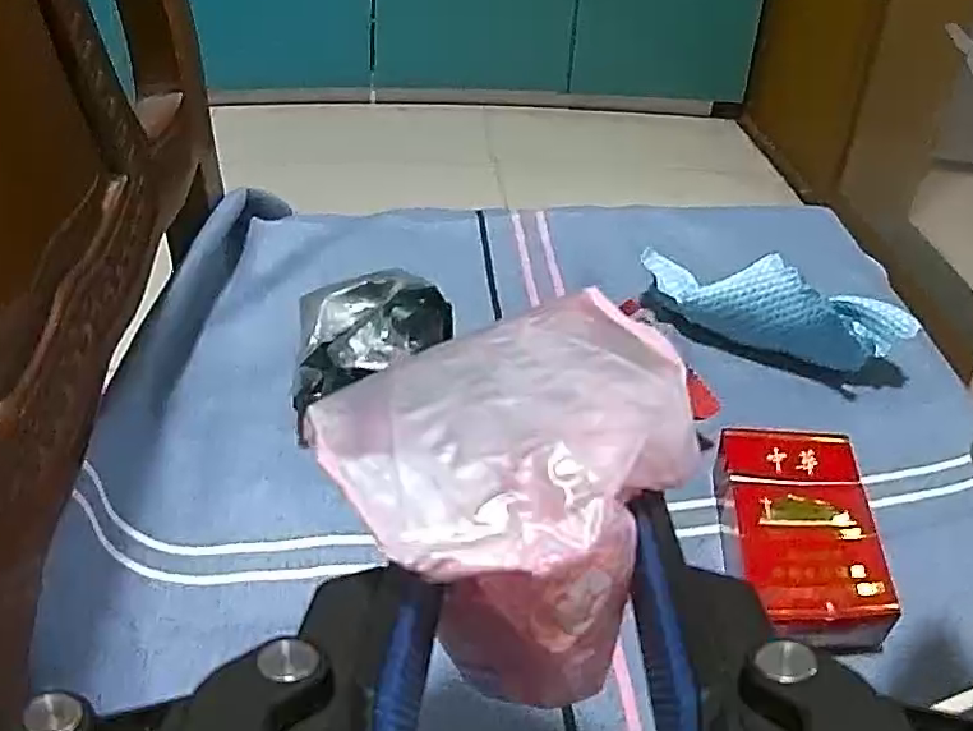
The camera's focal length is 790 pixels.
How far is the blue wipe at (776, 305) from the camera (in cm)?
38.2
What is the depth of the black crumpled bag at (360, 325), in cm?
33.4
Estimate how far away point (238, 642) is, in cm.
23.6
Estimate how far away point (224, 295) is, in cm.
38.8
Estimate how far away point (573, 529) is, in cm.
10.0
